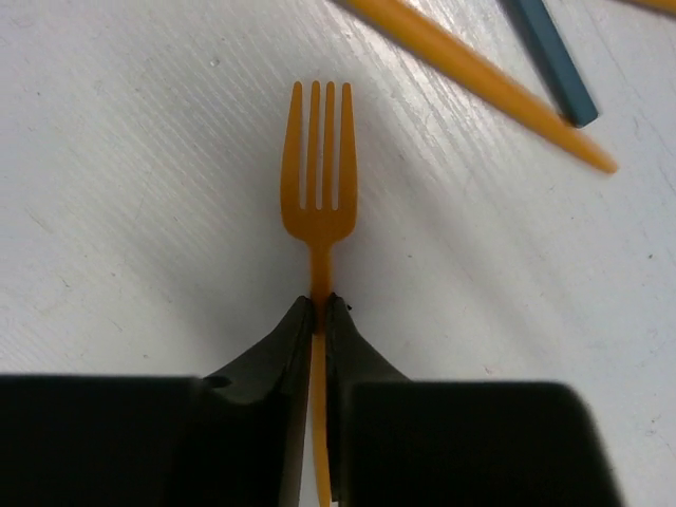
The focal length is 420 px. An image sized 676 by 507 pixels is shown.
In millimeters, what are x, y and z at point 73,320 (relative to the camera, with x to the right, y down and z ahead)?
(-99, 23, 154)

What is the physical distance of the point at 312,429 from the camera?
17.0 centimetres

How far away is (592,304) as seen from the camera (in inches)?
5.76

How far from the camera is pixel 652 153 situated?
0.416 feet

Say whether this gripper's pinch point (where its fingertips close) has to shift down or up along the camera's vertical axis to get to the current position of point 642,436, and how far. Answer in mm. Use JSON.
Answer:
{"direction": "down", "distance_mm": 56}

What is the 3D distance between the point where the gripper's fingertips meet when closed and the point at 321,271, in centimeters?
1.4

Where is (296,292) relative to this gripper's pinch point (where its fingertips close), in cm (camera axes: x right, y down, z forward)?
(-0.9, -0.5, -0.2)

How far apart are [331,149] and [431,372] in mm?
91

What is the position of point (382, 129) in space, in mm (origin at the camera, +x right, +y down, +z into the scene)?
(14, -40, 126)

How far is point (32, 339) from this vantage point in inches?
6.19

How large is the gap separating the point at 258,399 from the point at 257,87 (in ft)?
0.321

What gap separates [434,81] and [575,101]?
4.1 centimetres

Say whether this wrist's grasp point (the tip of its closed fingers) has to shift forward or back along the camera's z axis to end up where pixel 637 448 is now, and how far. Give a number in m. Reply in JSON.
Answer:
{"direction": "forward", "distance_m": 0.021}

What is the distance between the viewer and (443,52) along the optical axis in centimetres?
11.7

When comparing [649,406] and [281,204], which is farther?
[649,406]

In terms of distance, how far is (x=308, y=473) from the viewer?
179 mm

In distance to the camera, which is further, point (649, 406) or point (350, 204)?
point (649, 406)

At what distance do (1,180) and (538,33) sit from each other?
17.1 centimetres

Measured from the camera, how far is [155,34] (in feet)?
0.386

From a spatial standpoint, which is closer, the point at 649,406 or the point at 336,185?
the point at 336,185

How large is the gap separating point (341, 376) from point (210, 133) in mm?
88

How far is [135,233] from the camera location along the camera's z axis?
0.140 m

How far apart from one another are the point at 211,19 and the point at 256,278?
0.264ft

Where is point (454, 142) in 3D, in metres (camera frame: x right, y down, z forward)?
(0.036, -0.036, 0.127)

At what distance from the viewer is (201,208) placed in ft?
0.447
